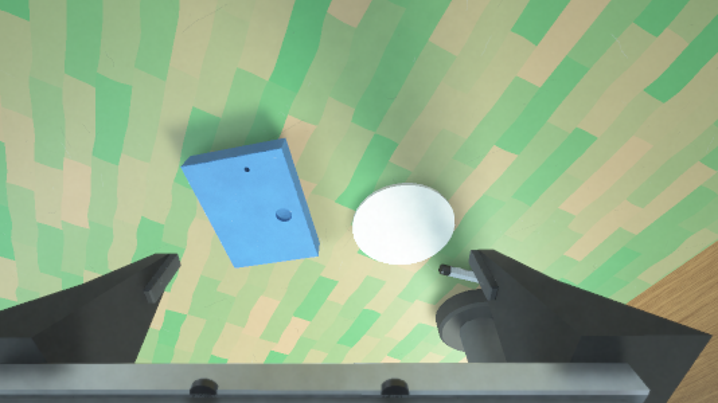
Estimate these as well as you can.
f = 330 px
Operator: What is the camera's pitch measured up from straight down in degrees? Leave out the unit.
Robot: 35
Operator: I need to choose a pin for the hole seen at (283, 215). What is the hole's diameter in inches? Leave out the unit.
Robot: 0.6
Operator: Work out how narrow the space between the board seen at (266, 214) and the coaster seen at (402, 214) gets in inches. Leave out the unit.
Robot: 1.4
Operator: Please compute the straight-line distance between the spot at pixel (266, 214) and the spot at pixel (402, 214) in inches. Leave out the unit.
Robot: 4.8
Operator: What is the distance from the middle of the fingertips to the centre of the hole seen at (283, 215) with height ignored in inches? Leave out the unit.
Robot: 4.1
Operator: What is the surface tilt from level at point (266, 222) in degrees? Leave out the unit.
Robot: 0
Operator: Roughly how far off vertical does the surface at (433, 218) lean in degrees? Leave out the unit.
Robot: 90
